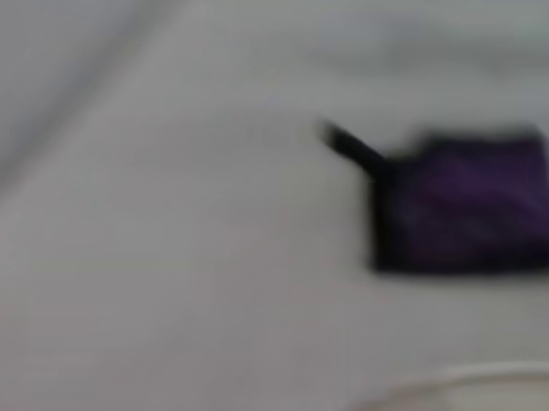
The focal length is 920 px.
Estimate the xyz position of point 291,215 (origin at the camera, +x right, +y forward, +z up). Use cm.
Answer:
(1.0, 54.0, -0.6)

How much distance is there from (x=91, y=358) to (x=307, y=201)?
0.534ft

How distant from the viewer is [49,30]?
1.980 feet

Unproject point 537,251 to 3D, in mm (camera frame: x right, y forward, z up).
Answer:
(134, 471, -24)

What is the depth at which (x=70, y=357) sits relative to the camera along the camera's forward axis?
0.459m

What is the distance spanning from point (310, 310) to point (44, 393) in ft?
0.438

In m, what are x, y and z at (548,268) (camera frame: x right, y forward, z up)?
(0.139, 0.470, -0.032)

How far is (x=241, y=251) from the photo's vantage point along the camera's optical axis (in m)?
0.519

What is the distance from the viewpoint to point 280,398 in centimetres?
41.6

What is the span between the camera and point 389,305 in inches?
17.88

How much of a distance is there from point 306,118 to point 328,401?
27.3 cm

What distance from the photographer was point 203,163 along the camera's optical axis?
60.7 cm

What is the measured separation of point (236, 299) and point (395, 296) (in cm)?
8.4

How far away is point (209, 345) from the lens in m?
0.456

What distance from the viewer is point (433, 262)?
1.558ft

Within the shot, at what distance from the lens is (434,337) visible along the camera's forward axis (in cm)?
43.1

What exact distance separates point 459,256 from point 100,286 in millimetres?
193

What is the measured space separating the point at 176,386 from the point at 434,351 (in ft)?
0.397
